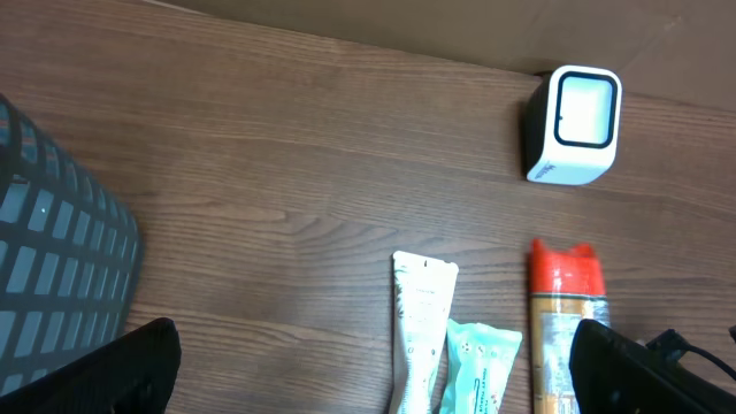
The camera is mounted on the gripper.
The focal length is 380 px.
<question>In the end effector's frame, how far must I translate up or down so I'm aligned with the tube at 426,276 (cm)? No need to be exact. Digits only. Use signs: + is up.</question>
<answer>-18</answer>
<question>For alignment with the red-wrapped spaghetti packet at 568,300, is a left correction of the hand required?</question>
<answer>no</answer>
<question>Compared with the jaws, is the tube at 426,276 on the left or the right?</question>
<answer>right</answer>
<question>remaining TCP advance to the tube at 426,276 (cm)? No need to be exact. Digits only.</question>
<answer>27</answer>
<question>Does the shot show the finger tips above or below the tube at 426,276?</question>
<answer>below</answer>
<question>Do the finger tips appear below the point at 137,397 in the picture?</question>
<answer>no</answer>
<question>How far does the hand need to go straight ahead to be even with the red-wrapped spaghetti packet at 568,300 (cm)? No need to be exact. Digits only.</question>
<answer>24</answer>
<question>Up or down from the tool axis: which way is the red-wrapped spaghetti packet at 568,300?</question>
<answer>down</answer>
